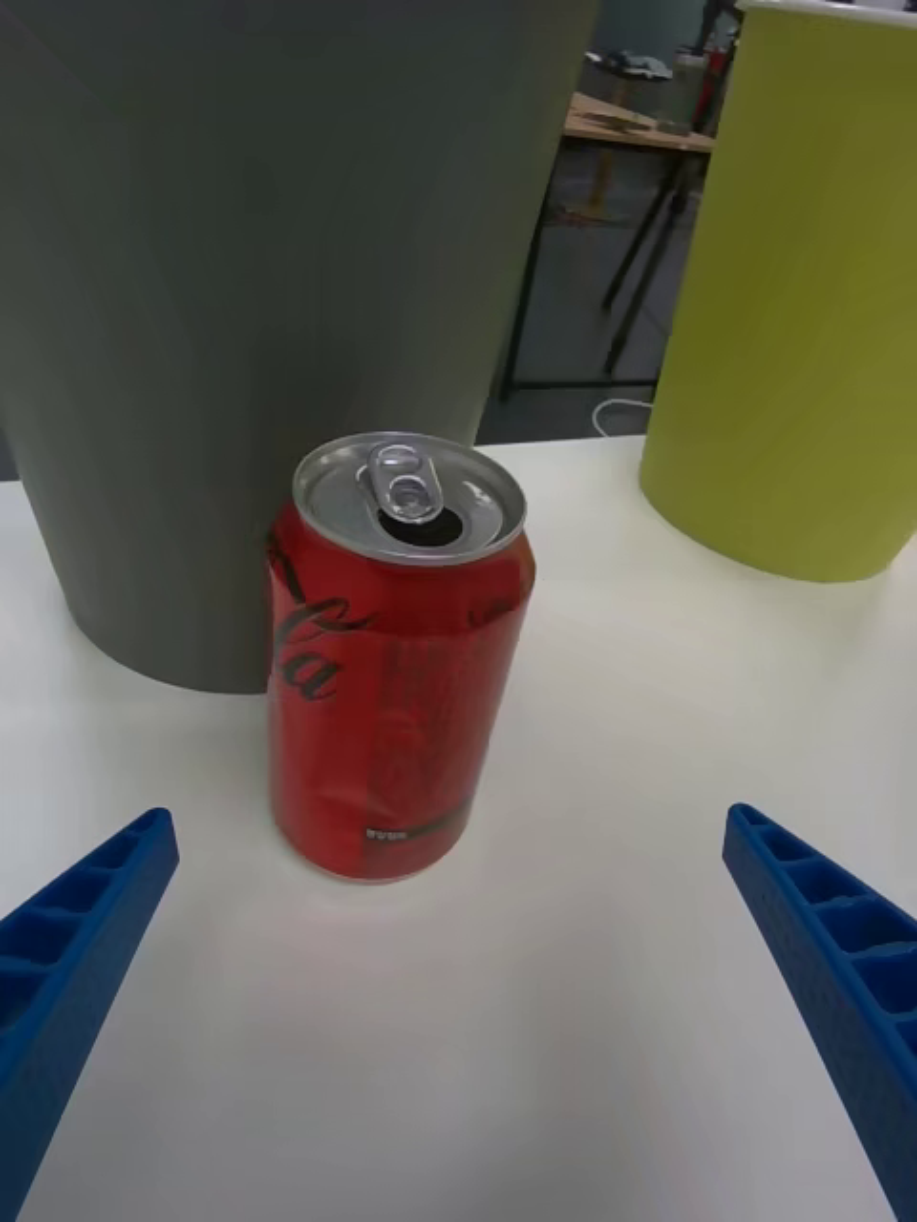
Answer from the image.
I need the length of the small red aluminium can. 13.1 cm
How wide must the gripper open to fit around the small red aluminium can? 6.1 cm
